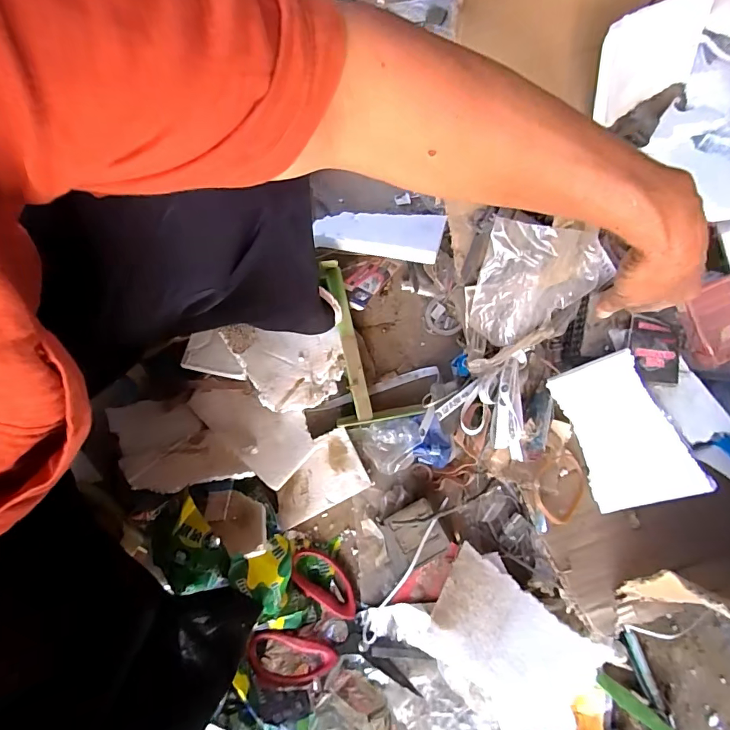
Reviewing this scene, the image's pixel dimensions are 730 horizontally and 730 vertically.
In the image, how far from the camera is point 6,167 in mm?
134

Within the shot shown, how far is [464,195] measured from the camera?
0.259 metres

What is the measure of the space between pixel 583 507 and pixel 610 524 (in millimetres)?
33

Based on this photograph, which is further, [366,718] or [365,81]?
[366,718]

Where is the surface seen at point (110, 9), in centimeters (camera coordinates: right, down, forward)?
(-7.0, -9.8, 11.9)

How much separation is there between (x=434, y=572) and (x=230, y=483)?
10.59 inches

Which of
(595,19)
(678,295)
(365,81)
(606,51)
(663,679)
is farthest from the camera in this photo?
(663,679)

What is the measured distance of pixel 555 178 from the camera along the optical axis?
23.6cm

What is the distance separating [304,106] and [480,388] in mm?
360

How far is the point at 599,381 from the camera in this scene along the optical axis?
480 millimetres

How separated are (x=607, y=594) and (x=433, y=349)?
34.4 cm

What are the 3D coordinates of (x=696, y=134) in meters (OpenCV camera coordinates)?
(0.389, -0.271, 0.507)

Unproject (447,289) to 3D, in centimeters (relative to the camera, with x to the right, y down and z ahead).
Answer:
(11.1, -10.1, 57.8)

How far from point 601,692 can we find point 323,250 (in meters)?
0.632

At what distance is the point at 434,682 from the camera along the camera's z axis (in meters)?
0.503

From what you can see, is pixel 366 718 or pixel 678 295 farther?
pixel 366 718

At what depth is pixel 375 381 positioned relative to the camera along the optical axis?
58.6 cm

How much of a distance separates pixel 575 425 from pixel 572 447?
0.132 ft

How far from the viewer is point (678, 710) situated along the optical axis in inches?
20.21

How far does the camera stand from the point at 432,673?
0.507 metres

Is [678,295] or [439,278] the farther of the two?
[439,278]

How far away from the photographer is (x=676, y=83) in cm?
51.7

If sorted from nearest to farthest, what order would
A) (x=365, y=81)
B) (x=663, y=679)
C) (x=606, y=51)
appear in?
(x=365, y=81)
(x=606, y=51)
(x=663, y=679)
